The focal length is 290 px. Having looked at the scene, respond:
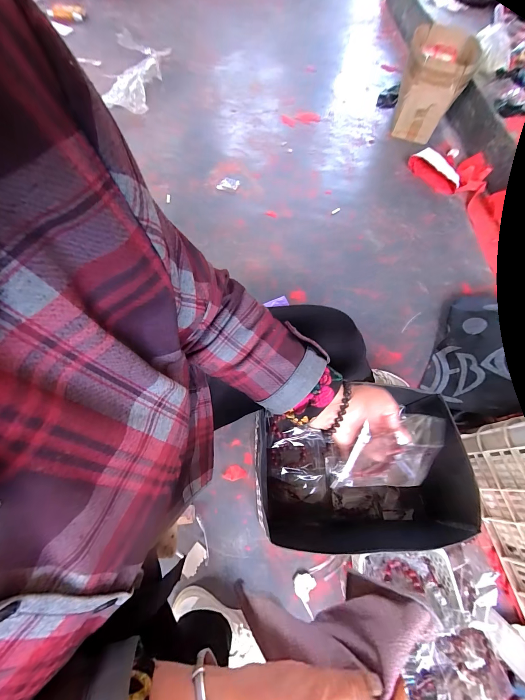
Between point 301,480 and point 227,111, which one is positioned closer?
point 301,480

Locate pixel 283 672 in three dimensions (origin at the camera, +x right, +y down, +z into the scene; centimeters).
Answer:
(1.5, 23.3, 20.9)

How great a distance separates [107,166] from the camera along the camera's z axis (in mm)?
137

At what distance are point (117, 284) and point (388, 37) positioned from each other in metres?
2.214

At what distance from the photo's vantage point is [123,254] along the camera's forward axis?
0.151 meters

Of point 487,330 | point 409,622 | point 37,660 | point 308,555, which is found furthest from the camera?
point 487,330

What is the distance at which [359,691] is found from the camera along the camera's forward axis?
0.672ft

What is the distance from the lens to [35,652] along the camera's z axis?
0.165m

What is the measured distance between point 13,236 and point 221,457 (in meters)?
0.689

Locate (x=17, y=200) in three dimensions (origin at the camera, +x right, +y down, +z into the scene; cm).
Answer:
(-9.9, -6.0, 11.7)

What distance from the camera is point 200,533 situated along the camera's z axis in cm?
66.9

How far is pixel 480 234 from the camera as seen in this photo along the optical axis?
3.592 feet

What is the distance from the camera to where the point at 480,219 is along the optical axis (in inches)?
43.75

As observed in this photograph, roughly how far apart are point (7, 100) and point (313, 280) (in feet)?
3.069

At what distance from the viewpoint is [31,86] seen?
0.369 feet

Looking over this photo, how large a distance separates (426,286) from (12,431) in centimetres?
113.6

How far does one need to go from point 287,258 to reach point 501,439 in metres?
0.778

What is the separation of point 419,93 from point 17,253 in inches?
60.49

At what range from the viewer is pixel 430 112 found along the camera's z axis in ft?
3.806

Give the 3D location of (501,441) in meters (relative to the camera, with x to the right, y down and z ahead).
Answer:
(0.518, 0.197, 0.628)

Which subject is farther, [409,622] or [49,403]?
[409,622]

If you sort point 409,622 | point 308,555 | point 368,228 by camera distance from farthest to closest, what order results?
point 368,228 > point 308,555 > point 409,622

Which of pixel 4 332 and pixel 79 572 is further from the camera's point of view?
pixel 79 572
